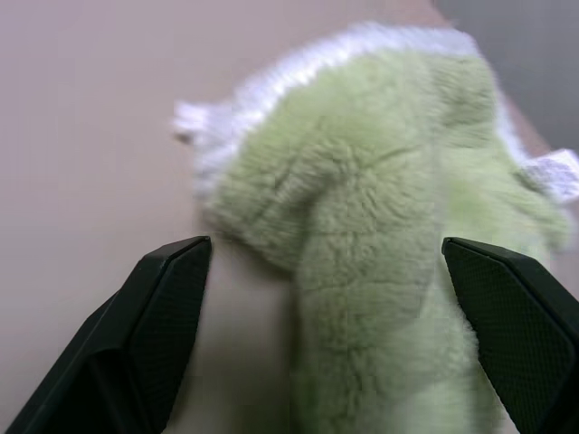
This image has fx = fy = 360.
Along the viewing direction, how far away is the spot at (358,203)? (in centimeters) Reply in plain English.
From where the picture was taken, the spot at (358,203) is about 7.7 centimeters away.
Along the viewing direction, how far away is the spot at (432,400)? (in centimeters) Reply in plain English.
From where the picture was taken, the spot at (432,400) is about 8.4 centimeters away.
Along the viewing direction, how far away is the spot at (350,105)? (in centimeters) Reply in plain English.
From where the picture was taken, the spot at (350,105) is about 8.0 centimeters away.
